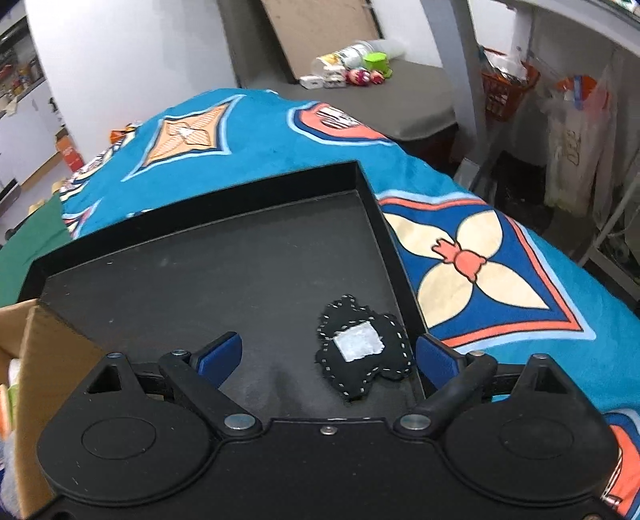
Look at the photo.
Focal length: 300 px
Could you work out the distance between the point at (355, 188) and the blue patterned blanket at pixel (480, 264)?
(A) 119 mm (B) 84 mm
(A) 119 mm
what depth is the grey bench at pixel (400, 92) at
(A) 679 mm (B) 468 mm
(B) 468 mm
What's the straight distance from the point at (400, 202) over to the tray floor at pixel (240, 264)?
(A) 283 mm (B) 137 mm (C) 67 mm (D) 32 mm
(B) 137 mm
Now find how far the point at (367, 68) is from the grey bench at pixel (400, 92).
(A) 198 mm (B) 123 mm (C) 77 mm
(B) 123 mm
Judging from the image, how far is the point at (315, 239) from the point at (397, 299)?
(A) 37 mm (B) 18 mm (C) 77 mm (D) 9 mm
(C) 77 mm
